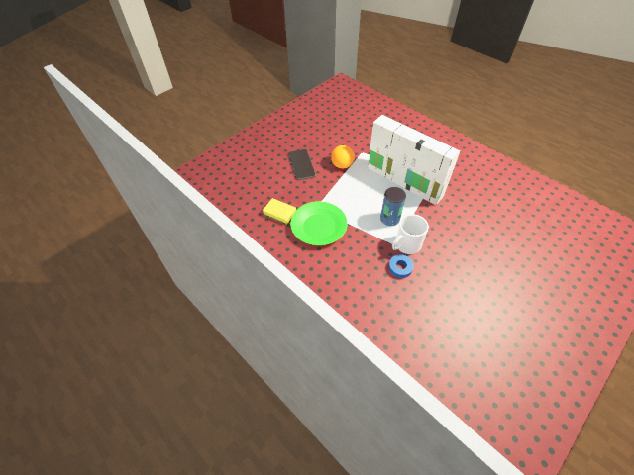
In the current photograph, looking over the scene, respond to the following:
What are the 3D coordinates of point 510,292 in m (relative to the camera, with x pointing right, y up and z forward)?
(0.556, -0.158, 1.108)

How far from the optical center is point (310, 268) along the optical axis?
1.164m

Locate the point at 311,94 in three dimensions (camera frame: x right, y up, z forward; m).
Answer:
(-0.024, 0.635, 1.710)

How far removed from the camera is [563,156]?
2348mm

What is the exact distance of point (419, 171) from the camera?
49.67 inches

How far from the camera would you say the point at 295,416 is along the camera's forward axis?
1.488 metres

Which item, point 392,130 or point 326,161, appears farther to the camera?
point 326,161

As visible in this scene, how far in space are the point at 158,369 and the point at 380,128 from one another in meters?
1.302

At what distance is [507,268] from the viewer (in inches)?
45.50

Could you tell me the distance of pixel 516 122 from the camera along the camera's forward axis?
2.555m

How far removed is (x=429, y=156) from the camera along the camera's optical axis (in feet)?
3.922

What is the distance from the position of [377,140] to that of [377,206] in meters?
0.223

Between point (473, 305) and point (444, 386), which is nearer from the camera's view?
point (444, 386)

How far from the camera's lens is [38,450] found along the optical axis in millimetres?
1427

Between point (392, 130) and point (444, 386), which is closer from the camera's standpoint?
point (444, 386)

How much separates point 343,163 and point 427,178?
11.80 inches

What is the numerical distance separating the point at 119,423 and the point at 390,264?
47.72 inches
